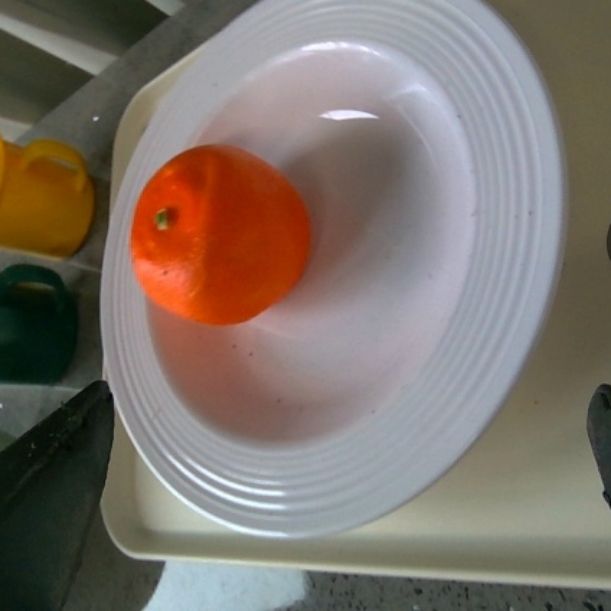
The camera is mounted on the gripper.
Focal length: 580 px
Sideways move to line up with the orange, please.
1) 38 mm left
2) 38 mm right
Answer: 1) 38 mm left
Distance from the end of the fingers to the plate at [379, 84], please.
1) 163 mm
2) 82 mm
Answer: 1) 163 mm
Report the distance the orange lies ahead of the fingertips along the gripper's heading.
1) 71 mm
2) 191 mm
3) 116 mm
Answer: 3) 116 mm
